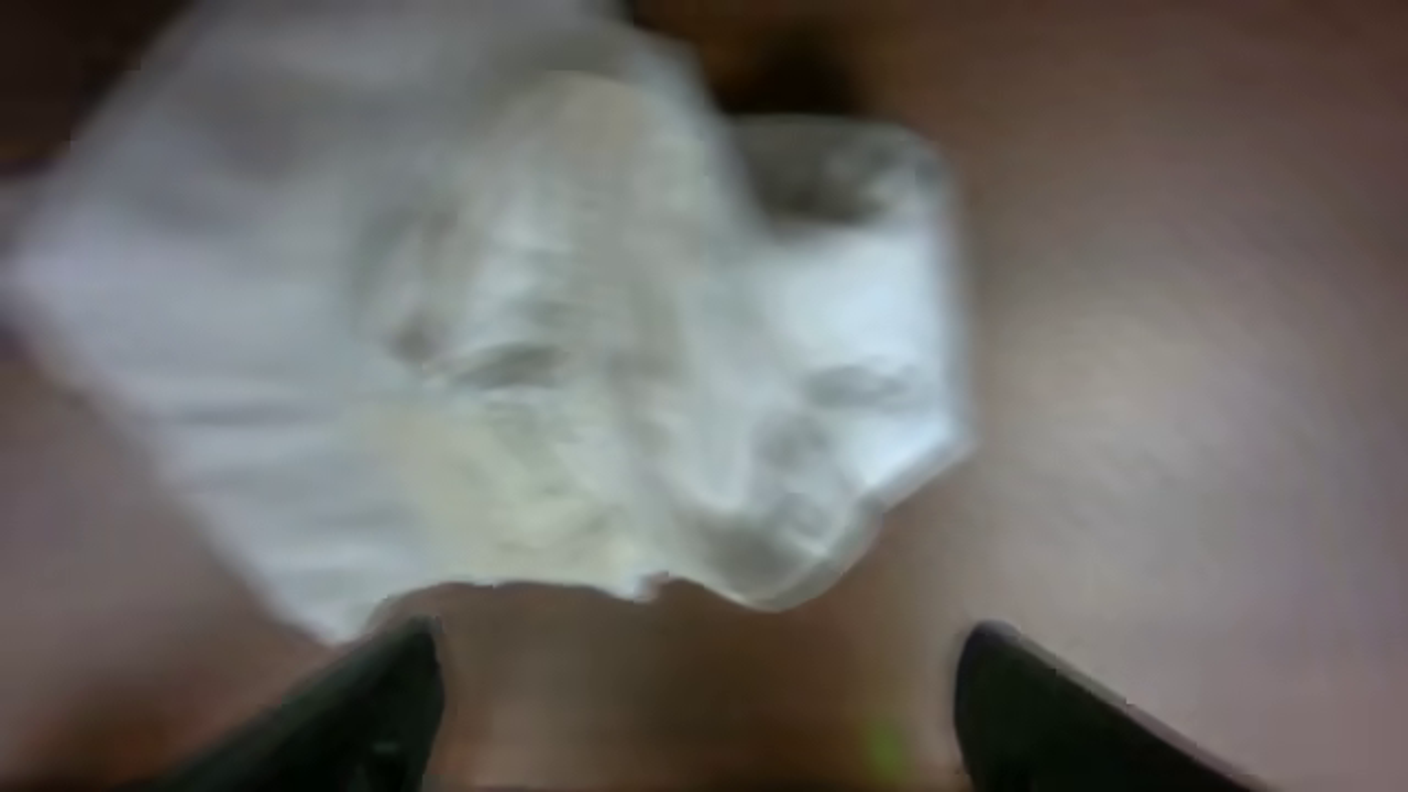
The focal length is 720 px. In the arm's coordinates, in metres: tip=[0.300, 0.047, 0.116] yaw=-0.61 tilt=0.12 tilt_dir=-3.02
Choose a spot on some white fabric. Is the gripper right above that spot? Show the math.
White fabric: at (511, 328)
Going straight down, the gripper lands at: (741, 298)
Offset right in the picture ≈ -0.043 m
Offset up in the picture ≈ 0.018 m (measured in the arm's xy plane; from this camera angle, the point appears below the landing spot)
Picture right, in the arm's axes = (cos(yaw), sin(yaw)) = (cos(-0.61), sin(-0.61)) = (0.820, -0.573)
Picture up, in the arm's axes = (-sin(yaw), cos(yaw)) = (0.573, 0.820)
Move = offset right × picture right + offset up × picture up = -0.043 × (0.820, -0.573) + 0.018 × (0.573, 0.820) = (-0.025, 0.039) m
Goal = tip + move = (0.300, 0.047) + (-0.025, 0.039) = (0.275, 0.086) m
Distance to move = √((-0.025)² + 0.039²) = 0.046 m
Lined up (within 0.02 m)? 0.046 ≥ 0.02, so no
